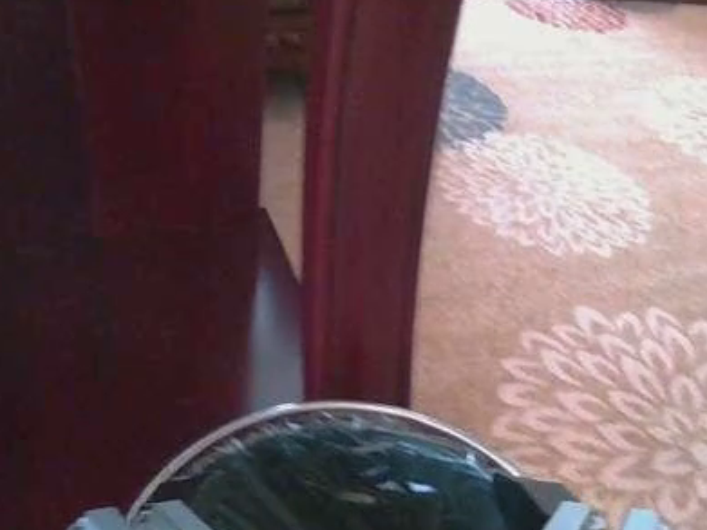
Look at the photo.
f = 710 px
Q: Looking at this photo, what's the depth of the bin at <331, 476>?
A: 37.6 cm
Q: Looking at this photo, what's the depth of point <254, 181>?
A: 78.4 cm
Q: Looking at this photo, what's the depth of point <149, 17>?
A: 64.8 cm
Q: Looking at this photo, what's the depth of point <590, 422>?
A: 71.5 cm
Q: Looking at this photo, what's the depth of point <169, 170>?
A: 74.1 cm
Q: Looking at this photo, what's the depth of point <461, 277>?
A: 88.7 cm
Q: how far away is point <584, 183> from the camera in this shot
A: 110.6 cm
